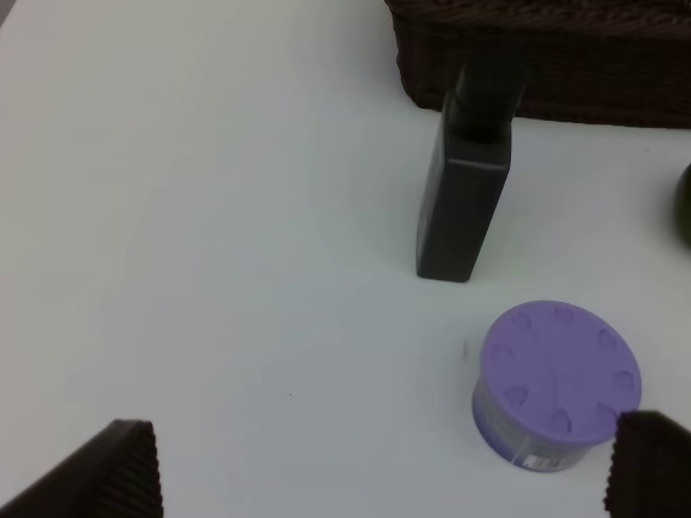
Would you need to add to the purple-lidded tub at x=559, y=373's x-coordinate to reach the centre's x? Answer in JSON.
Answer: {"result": "no"}
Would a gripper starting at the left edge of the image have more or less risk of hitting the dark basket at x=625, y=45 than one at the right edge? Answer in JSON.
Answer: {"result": "less"}
